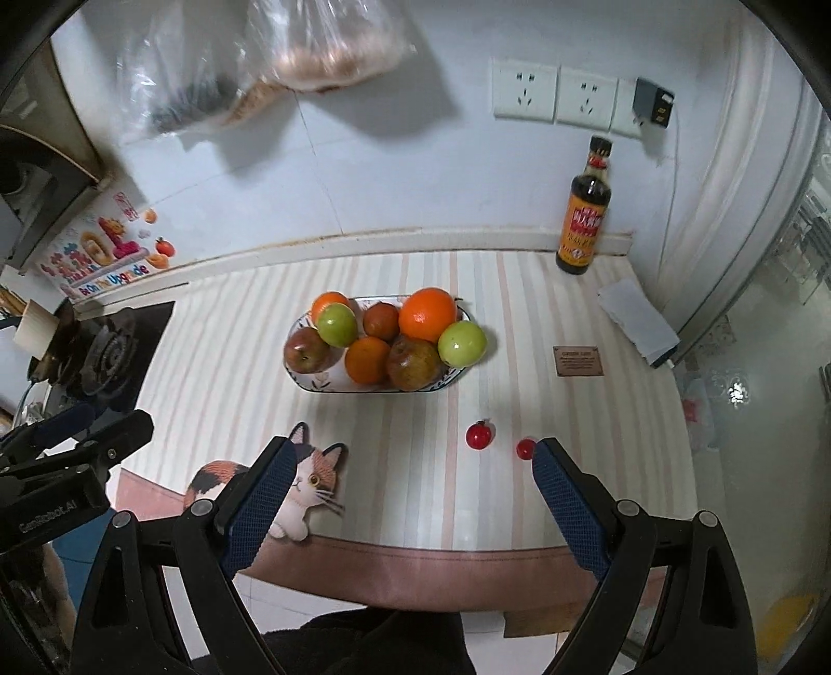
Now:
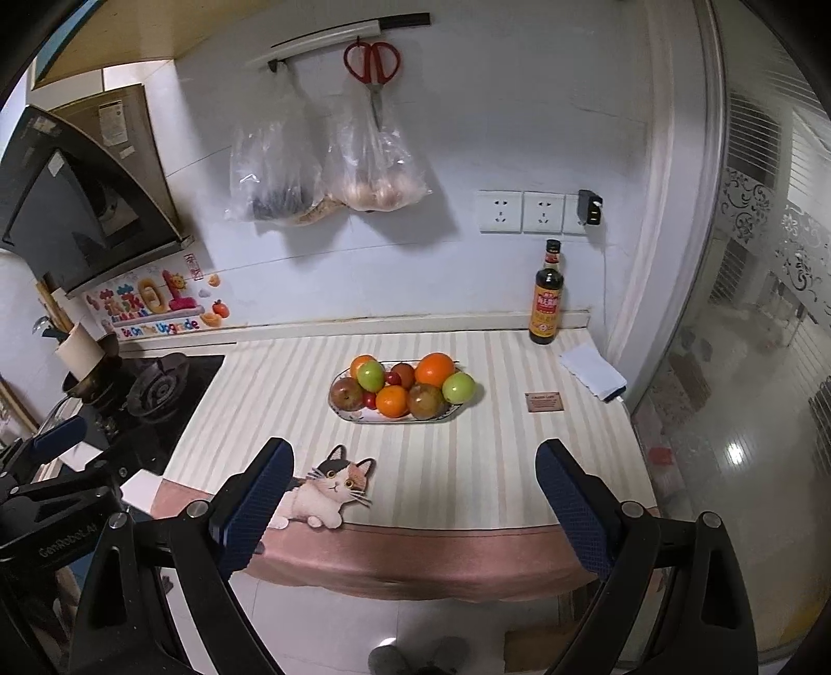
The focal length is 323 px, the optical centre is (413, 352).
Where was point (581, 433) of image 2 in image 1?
[624, 407]
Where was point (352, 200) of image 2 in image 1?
[286, 74]
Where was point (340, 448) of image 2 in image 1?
[302, 427]
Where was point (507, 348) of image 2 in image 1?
[528, 278]
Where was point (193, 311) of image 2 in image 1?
[138, 255]
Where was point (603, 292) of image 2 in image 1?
[652, 215]
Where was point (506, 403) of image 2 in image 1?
[527, 361]
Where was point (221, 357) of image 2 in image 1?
[171, 304]
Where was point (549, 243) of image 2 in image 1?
[595, 141]
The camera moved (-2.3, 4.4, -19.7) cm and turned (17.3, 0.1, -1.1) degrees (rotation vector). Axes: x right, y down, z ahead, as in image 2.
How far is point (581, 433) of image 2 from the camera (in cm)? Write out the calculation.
Match in image 1: (624, 407)
Lens distortion: too large to triangulate
Depth ≈ 52.6 cm
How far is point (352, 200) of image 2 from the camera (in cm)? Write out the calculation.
Match in image 1: (286, 74)
Lens distortion: too large to triangulate
Depth ≈ 48.3 cm
